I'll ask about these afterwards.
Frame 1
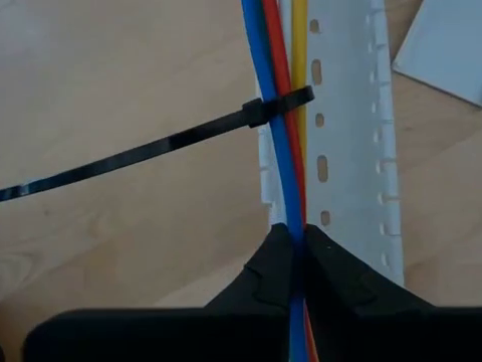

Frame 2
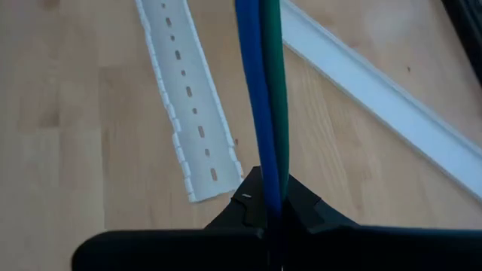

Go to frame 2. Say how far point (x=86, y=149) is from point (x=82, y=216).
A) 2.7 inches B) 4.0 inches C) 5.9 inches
A
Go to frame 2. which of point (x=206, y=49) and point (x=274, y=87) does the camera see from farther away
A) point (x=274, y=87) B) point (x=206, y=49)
B
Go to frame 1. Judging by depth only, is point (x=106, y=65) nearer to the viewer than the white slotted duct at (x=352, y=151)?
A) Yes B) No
B
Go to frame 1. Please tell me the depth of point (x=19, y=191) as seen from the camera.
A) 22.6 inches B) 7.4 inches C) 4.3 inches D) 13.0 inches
B
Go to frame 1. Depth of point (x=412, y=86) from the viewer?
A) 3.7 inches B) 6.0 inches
B
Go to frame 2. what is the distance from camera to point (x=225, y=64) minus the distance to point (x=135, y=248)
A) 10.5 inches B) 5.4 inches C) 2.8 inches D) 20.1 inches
A
